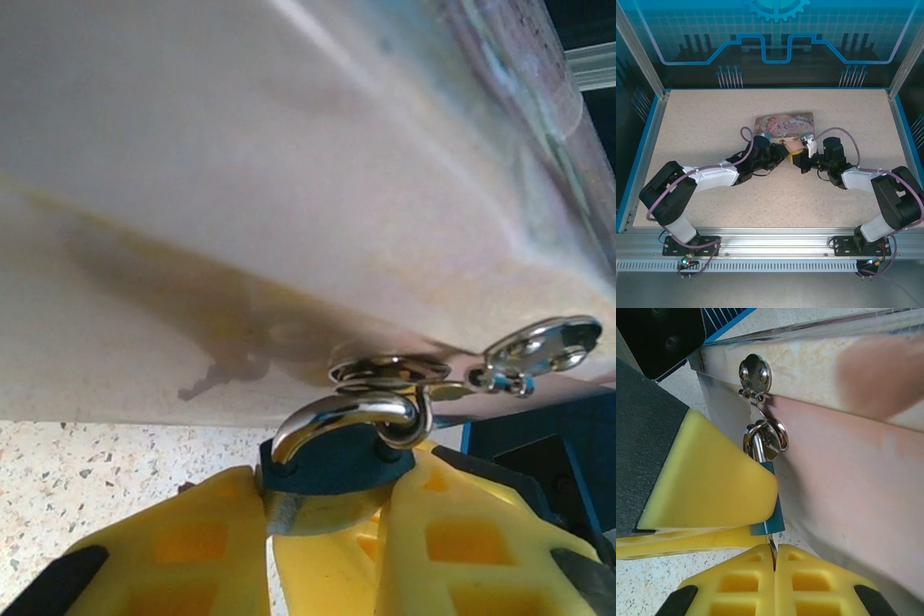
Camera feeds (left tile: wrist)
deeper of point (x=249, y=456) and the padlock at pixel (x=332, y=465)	point (x=249, y=456)
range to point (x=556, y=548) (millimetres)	61
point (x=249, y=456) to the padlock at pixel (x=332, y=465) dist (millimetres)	184
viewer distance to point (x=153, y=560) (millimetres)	60
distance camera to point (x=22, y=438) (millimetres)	159
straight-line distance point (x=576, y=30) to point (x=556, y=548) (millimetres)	703
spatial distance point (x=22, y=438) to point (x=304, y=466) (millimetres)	121
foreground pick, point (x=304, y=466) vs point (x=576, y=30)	point (x=304, y=466)
